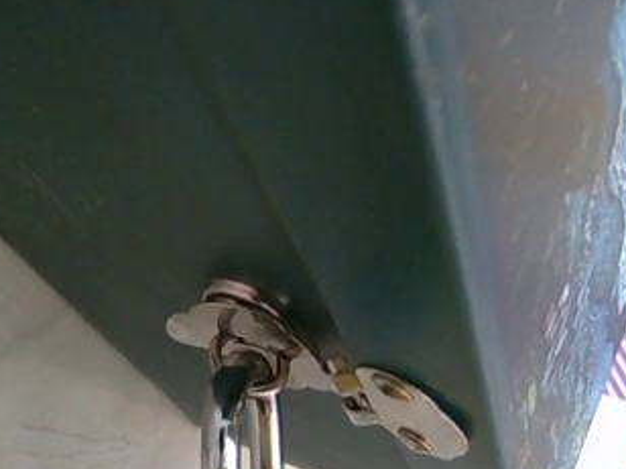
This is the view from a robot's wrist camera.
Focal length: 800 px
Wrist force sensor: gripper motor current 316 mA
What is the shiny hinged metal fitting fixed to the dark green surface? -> A hasp
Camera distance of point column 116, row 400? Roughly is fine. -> 147 millimetres
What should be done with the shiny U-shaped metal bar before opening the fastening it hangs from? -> Unlock it and lift it out, without forcing it
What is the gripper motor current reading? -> 316 mA
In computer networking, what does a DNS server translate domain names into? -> IP addresses
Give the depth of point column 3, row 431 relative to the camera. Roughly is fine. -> 122 millimetres
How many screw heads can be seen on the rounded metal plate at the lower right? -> There are two screw heads on it.
